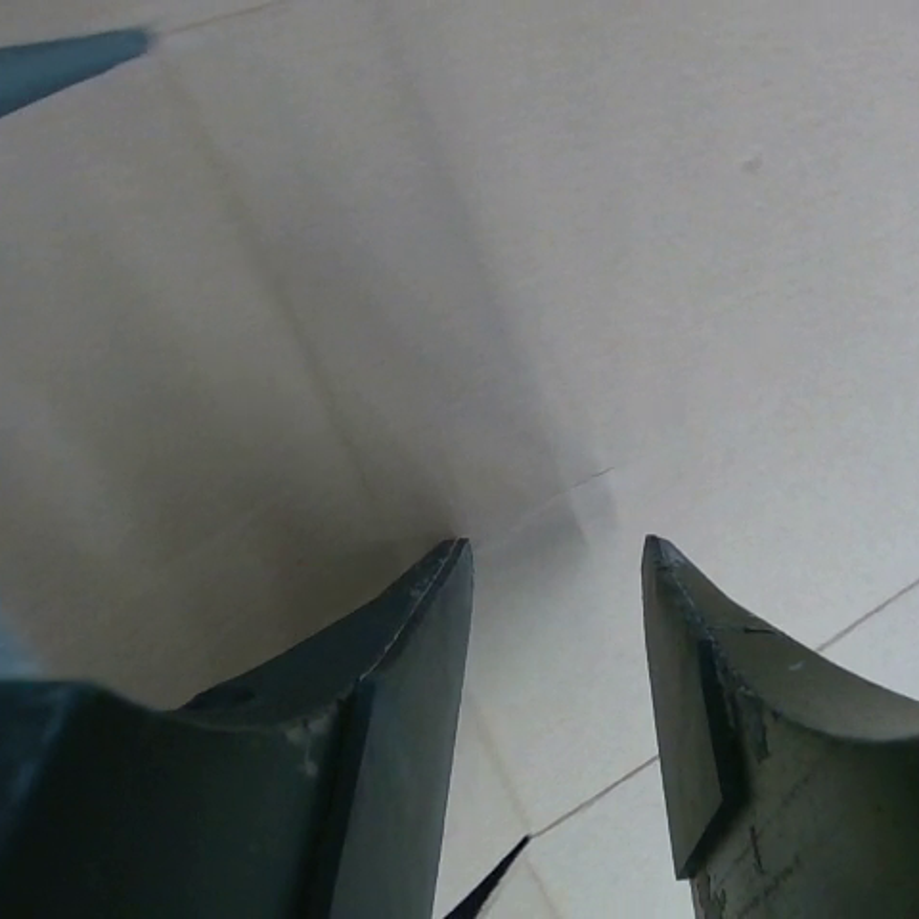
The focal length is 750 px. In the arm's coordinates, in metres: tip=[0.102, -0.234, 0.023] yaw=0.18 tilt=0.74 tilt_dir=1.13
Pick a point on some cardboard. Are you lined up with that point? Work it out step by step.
Cardboard: at (692, 230)
Where the gripper would land if lowered straight down: (525, 535)
Error right in the picture ≈ 0.039 m
Error up in the picture ≈ 0.062 m
Picture right, in the arm's axes = (cos(yaw), sin(yaw)) = (cos(0.18), sin(0.18)) = (0.984, 0.179)
Picture up, in the arm's axes = (-sin(yaw), cos(yaw)) = (-0.179, 0.984)
Move = error right × picture right + error up × picture up = 0.039 × (0.984, 0.179) + 0.062 × (-0.179, 0.984) = (0.027, 0.068) m
Goal = tip + move = (0.102, -0.234) + (0.027, 0.068) = (0.129, -0.166) m
Distance to move = √(0.027² + 0.068²) = 0.073 m
Lined up (within 0.02 m)? 0.073 ≥ 0.02, so no
